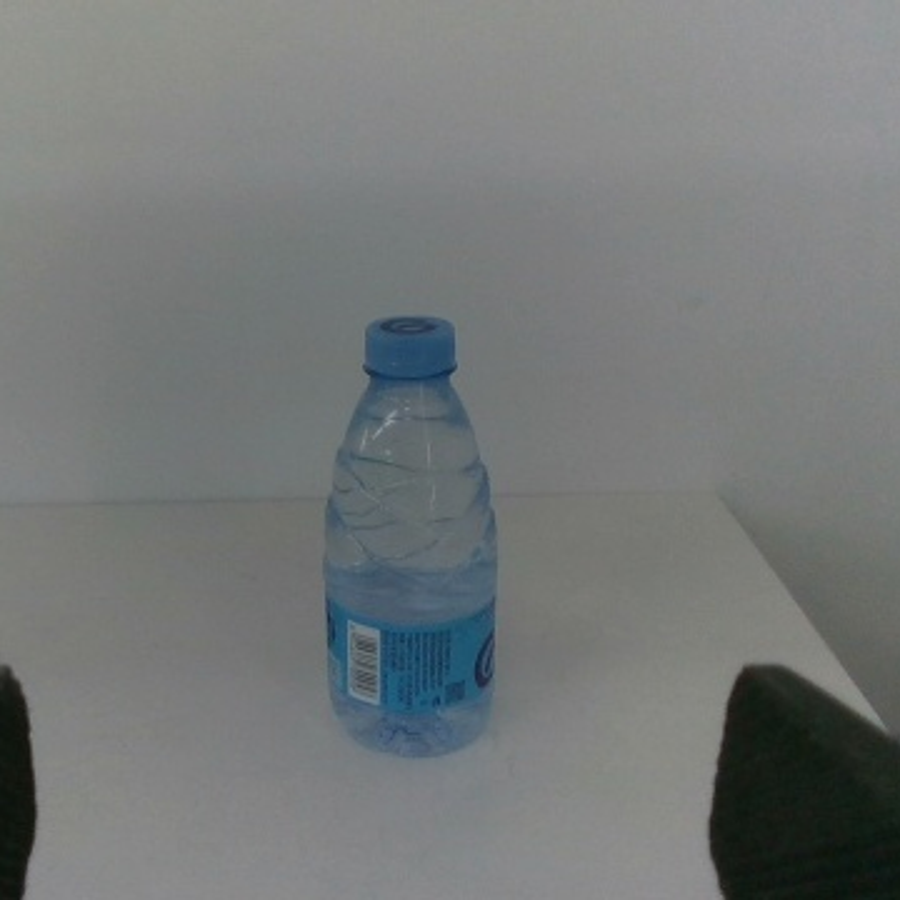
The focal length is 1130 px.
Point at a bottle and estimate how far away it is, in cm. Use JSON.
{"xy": [411, 528], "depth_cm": 39.3}
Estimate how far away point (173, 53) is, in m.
0.548
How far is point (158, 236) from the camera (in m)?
0.585
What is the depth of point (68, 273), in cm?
59.4
